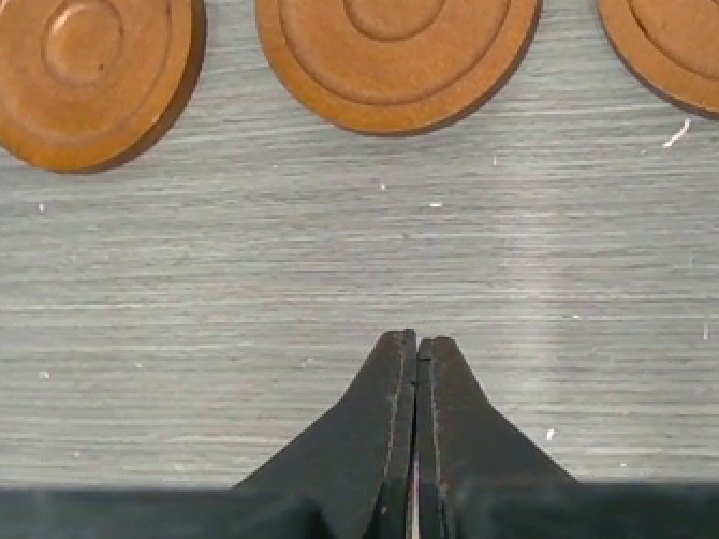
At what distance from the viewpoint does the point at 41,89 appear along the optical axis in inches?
14.18

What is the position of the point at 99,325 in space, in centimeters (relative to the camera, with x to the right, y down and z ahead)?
(-10.5, 2.3, 35.3)

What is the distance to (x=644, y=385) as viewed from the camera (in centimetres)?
27.8

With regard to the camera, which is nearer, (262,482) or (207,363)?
(262,482)

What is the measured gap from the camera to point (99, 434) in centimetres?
34.9

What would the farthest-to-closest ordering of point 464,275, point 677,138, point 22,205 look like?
point 22,205 > point 464,275 > point 677,138

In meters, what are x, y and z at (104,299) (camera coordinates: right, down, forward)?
(-0.103, 0.012, 0.353)

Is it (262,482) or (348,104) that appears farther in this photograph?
(348,104)

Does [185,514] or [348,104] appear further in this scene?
[348,104]

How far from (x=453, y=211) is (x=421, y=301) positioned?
0.035 metres

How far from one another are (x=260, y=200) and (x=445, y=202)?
0.074 meters

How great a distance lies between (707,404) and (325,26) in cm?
19.3

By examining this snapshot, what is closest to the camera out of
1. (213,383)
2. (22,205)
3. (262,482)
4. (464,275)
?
(262,482)

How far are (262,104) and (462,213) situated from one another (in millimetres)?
93

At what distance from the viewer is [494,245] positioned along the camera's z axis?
0.299 m

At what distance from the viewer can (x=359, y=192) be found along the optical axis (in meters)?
0.318

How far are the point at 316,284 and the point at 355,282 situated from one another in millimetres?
16

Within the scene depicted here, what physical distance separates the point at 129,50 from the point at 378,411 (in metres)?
0.282

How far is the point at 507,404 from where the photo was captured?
0.294 m

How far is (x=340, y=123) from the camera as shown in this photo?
312 millimetres

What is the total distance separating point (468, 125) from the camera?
12.03 inches

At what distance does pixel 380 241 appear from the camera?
31.4cm

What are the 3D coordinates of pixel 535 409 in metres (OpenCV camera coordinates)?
(0.061, 0.048, 0.290)
